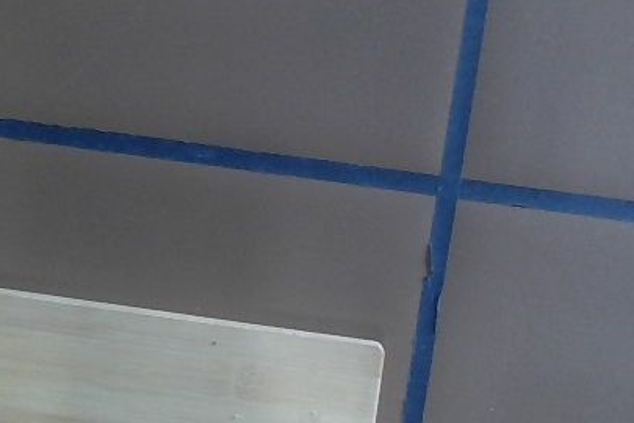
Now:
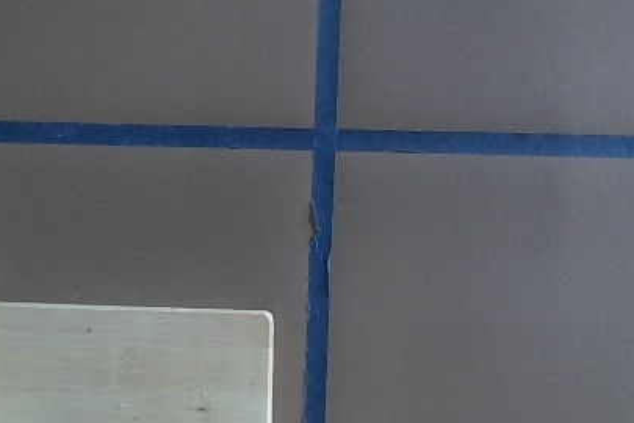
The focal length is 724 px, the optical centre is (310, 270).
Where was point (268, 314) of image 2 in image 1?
[380, 345]
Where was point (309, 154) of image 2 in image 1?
[432, 199]
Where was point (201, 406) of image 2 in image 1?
out of view
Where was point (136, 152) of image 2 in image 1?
[270, 180]
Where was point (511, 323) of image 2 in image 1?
[602, 377]
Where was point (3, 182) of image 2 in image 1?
[141, 194]
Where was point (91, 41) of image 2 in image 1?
[238, 70]
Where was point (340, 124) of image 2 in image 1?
[465, 174]
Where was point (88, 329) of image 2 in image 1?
[211, 342]
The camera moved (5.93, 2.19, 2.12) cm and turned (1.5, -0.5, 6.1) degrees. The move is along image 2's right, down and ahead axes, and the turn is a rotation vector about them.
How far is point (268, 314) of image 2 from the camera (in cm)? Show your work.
Match in image 1: (380, 345)
Lens distortion: small
With the camera's turn undone = (380, 345) rotated by (-1.5, 0.5, -6.1) degrees = (395, 356)
Disparity in x = 395 - 268 = 127 px
Pixels from centre = 395 - 310 = 85 px
Depth = (focal length * move right - pixels from centre * move ahead) / disparity = (724 * 5.93 - 85 * 2.12) / 127 = (4293.32 - 180.2) / 127 = 4113.12 / 127 = 32.4 cm
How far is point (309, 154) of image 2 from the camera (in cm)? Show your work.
Match in image 1: (432, 199)
Lens distortion: small
With the camera's turn undone = (432, 199) rotated by (-1.5, 0.5, -6.1) degrees = (431, 205)
Disparity in x = 431 - 309 = 122 px
Pixels from centre = 431 - 310 = 121 px
Depth = (focal length * move right - pixels from centre * move ahead) / disparity = (724 * 5.93 - 121 * 2.12) / 122 = (4293.32 - 256.52) / 122 = 4036.8 / 122 = 33.1 cm
